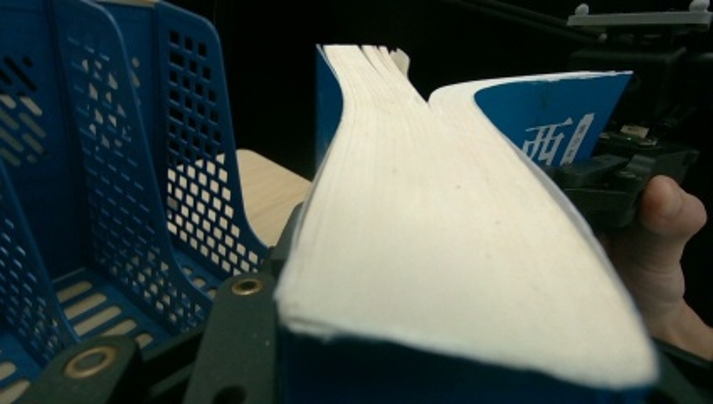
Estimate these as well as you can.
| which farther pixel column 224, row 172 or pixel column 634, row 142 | pixel column 224, row 172 |
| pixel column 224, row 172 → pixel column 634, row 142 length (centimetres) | 33.6 |
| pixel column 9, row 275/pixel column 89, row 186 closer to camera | pixel column 9, row 275 |
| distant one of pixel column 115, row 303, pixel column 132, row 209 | pixel column 115, row 303 |
